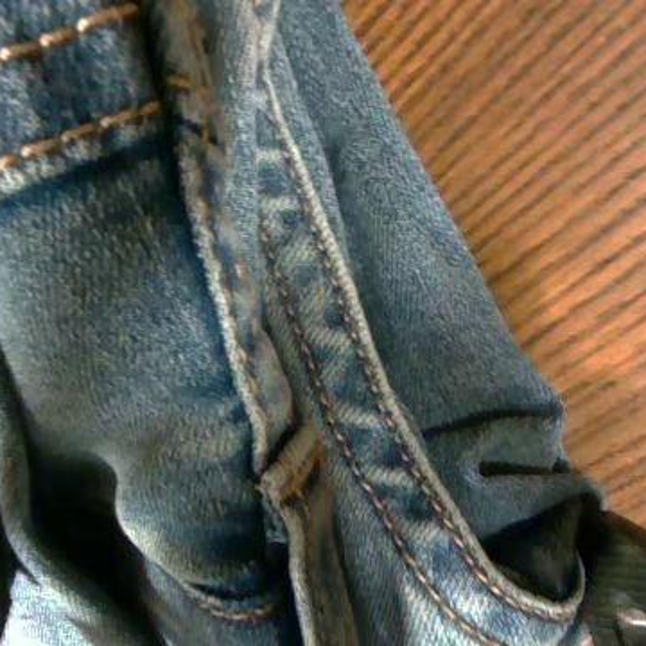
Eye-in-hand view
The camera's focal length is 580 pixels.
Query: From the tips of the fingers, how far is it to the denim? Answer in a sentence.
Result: The denim is 0.048 metres away.
